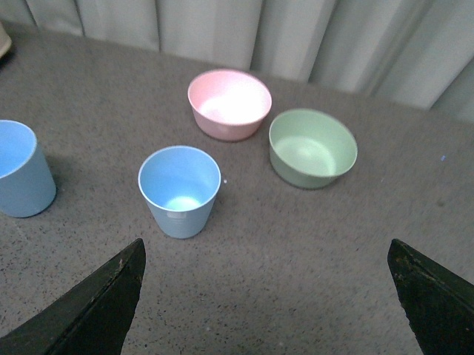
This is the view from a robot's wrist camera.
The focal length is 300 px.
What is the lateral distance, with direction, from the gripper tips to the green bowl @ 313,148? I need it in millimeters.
The horizontal offset in the image from the tool tip to the green bowl @ 313,148 is 103 millimeters to the right.
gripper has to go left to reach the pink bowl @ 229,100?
Yes
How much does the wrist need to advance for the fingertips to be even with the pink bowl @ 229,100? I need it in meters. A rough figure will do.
Along the gripper's pointing direction, the pink bowl @ 229,100 lies ahead of the fingertips by 0.40 meters.
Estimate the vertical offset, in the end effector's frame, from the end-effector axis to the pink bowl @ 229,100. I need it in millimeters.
The up/down offset of the pink bowl @ 229,100 from the tool axis, in the tool frame, is 55 millimeters down.
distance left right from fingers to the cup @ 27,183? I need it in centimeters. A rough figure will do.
The side-to-side move that centers the gripper on the cup @ 27,183 is 21 centimeters to the left.
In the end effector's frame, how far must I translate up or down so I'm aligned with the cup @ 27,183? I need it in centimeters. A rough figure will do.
The gripper's vertical error to the cup @ 27,183, expressed in its own frame, is 7 centimeters down.
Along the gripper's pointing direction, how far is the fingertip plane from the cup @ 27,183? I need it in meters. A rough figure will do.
The forward offset of the cup @ 27,183 from the gripper's fingertips along the approach axis is 0.16 meters.
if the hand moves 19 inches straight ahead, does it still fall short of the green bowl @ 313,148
No
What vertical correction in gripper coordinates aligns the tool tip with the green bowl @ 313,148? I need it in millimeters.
The TCP, moving up or down in the gripper's frame to center on the green bowl @ 313,148, needs to go 107 millimeters down.
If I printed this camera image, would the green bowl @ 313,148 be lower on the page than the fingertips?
No.
